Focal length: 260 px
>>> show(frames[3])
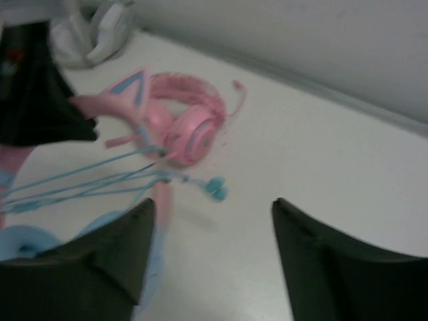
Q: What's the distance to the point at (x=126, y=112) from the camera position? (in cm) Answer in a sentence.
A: The range from the camera to the point at (x=126, y=112) is 21.9 cm.
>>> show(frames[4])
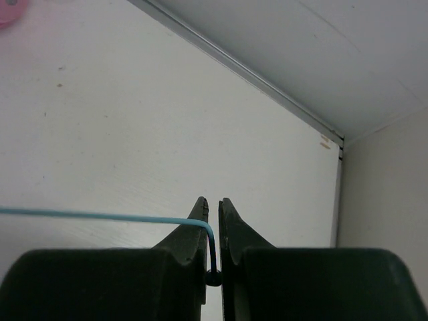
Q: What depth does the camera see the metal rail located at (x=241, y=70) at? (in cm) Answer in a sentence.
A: The metal rail located at (x=241, y=70) has a depth from the camera of 53.5 cm.
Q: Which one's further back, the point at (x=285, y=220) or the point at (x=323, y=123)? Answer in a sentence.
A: Of the point at (x=285, y=220) and the point at (x=323, y=123), the one sitting further away is the point at (x=323, y=123).
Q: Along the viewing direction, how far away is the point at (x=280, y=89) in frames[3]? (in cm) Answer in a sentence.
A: The range from the camera to the point at (x=280, y=89) in frames[3] is 57.7 cm.
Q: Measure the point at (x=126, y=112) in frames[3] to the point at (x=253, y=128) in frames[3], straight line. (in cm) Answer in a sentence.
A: The estimated distance from the point at (x=253, y=128) in frames[3] to the point at (x=126, y=112) in frames[3] is 33.8 cm.
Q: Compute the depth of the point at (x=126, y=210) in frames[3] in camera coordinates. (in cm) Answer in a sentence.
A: The point at (x=126, y=210) in frames[3] sits 43.4 cm from the camera.
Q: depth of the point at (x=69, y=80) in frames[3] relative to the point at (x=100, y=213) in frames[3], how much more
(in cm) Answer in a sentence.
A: Along the viewing axis, the point at (x=69, y=80) in frames[3] lies beyond the point at (x=100, y=213) in frames[3] by 15.3 cm.
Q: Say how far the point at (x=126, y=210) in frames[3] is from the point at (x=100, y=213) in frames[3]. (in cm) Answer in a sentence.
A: From the point at (x=126, y=210) in frames[3] to the point at (x=100, y=213) in frames[3] it is 4.3 cm.
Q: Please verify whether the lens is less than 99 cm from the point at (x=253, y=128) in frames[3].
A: Yes.
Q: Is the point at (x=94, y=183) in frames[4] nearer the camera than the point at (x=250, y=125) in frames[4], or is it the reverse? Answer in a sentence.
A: Between the point at (x=94, y=183) in frames[4] and the point at (x=250, y=125) in frames[4], the lens is nearest to the point at (x=94, y=183) in frames[4].
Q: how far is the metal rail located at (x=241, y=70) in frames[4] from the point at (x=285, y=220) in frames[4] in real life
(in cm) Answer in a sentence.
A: Between the point at (x=285, y=220) in frames[4] and the metal rail located at (x=241, y=70) in frames[4], the distance is 30.9 cm.
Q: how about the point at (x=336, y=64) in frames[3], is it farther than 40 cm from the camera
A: Yes.
